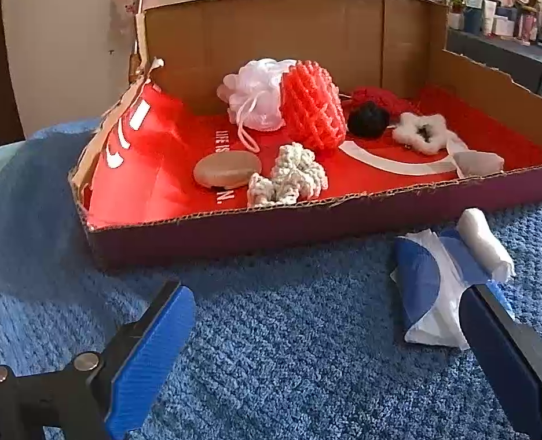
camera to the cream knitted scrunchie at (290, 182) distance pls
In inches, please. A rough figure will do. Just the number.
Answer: 9
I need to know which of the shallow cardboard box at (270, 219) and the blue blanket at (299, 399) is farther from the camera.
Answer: shallow cardboard box
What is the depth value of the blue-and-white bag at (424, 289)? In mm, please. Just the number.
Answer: 163
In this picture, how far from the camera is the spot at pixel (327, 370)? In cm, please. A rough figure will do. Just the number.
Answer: 15
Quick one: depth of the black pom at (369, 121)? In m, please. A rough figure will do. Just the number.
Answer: 0.32
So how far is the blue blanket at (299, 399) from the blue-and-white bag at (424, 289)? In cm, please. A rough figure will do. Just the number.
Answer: 8
